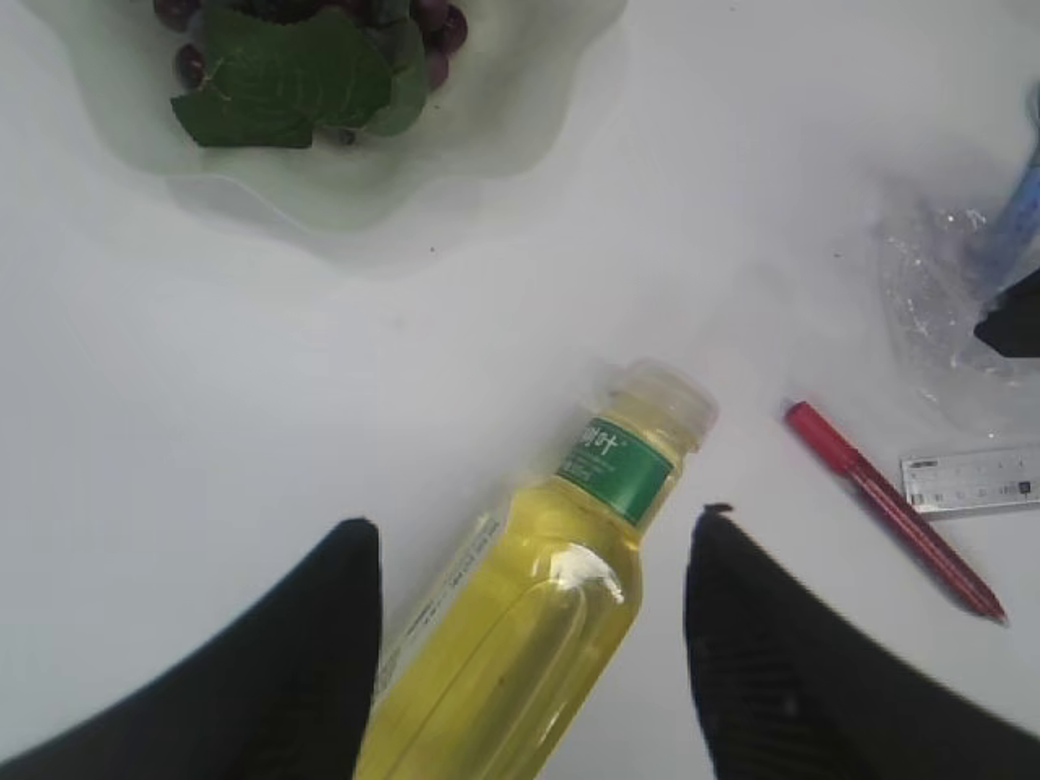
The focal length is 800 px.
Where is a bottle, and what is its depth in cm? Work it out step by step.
Pixel: (499, 657)
Opposite edges: (465, 543), (618, 642)
Apparent size = √((618 - 465)² + (642 - 543)²) = 182 px
Physical size ≈ 6.7 cm
Depth = focal length × physical size / apparent size = 800 × 6.7 / 182 = 29.5 cm
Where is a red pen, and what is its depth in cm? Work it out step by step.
Pixel: (803, 418)
Opposite edges: (793, 405), (1001, 622)
Apparent size = √((1001 - 793)² + (622 - 405)²) = 301 px
Physical size ≈ 13.3 cm
Depth = focal length × physical size / apparent size = 800 × 13.3 / 301 = 35.3 cm
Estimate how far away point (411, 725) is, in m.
0.269
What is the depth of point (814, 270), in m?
0.367
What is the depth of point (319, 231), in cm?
33.6
